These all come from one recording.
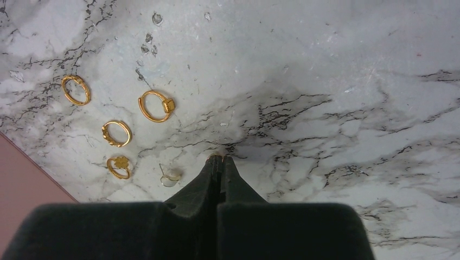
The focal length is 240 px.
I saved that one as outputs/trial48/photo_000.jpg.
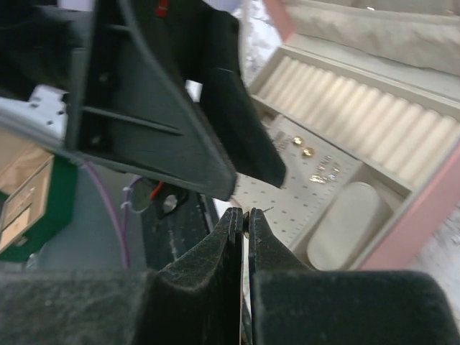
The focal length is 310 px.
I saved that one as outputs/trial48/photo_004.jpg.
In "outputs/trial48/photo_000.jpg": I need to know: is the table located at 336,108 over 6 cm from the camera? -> yep
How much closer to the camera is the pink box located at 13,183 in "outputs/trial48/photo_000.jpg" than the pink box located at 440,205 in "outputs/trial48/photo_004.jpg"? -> 3.4 cm
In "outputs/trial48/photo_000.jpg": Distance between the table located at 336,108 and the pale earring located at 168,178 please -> about 12.2 cm
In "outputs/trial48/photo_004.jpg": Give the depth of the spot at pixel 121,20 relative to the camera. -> about 14.7 cm
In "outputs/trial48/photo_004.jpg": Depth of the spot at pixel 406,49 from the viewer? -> about 22.1 cm
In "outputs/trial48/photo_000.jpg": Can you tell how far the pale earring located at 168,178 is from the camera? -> about 17.3 cm
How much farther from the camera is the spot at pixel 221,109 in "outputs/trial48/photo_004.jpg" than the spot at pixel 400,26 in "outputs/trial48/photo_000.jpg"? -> 8.7 cm
